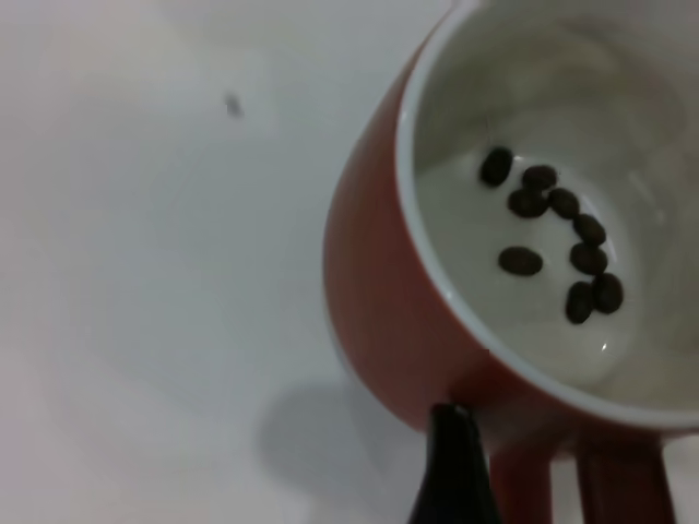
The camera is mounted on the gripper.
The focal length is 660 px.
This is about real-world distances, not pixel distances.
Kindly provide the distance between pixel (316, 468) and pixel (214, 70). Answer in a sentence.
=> The 3D distance between pixel (316, 468) and pixel (214, 70) comes to 0.121 m.
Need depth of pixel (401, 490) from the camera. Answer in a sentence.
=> The depth of pixel (401, 490) is 0.181 m.
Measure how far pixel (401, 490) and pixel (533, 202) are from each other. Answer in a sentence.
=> Pixel (533, 202) lies at a distance from pixel (401, 490) of about 0.092 m.
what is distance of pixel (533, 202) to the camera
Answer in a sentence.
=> By my estimate, pixel (533, 202) is 0.200 m from the camera.
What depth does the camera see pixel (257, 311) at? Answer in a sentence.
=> From the viewpoint of this photo, pixel (257, 311) is 0.187 m away.
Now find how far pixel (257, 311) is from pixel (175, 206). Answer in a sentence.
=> Taking depth into account, pixel (175, 206) and pixel (257, 311) are 0.039 m apart.
